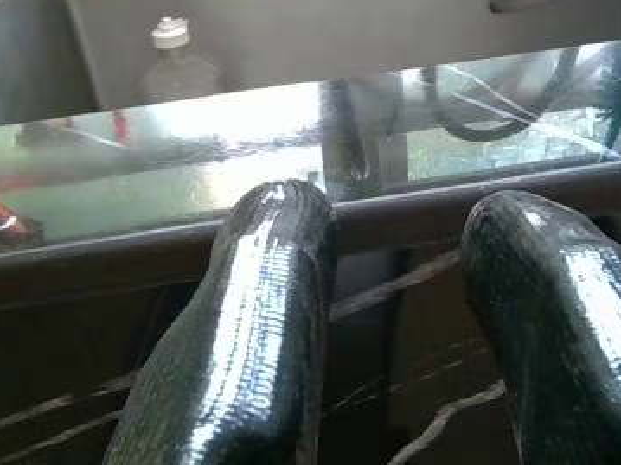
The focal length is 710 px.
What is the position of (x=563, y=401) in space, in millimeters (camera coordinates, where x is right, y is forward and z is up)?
(24, 65, -16)

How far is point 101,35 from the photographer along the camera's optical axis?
61.2 centimetres

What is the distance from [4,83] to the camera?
459mm

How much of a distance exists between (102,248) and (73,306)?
0.054ft

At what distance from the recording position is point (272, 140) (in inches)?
7.34

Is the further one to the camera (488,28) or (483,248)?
(488,28)

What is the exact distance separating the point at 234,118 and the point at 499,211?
0.123m

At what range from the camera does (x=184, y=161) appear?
18.3cm

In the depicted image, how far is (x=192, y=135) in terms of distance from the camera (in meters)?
0.197

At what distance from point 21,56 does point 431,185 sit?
42.2 cm

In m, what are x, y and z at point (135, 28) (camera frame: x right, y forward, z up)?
(-0.154, 0.611, 0.180)

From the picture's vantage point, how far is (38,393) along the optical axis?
0.577 ft

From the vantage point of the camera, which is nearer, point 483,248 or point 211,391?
point 211,391

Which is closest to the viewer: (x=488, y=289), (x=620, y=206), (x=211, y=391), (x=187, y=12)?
(x=211, y=391)

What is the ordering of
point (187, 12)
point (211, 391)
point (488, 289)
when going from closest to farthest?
point (211, 391), point (488, 289), point (187, 12)

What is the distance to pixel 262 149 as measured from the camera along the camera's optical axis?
0.601 ft

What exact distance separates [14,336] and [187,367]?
0.388 feet

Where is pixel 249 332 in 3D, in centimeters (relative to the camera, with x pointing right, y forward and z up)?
(-0.5, 6.5, -0.9)

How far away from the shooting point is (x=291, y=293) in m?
0.071

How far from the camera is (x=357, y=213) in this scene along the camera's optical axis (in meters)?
0.153

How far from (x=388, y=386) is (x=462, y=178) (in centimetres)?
5.8

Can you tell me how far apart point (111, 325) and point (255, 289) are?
10.5 cm

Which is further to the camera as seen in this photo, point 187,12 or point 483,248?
point 187,12
